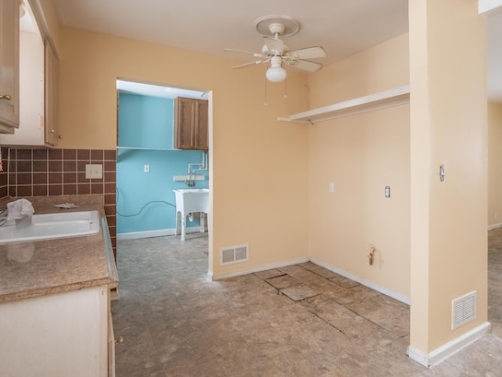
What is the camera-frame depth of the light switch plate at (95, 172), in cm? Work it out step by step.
Edges: (85, 171), (102, 171)
Actual size parallel to the image plane ~ 16.2 cm
Size in pixels = 102 - 85 = 17 px
Focal length ~ 310 px
Depth = focal length * actual size / size in pixels = 310 * 16.2 / 17 = 295.4 cm
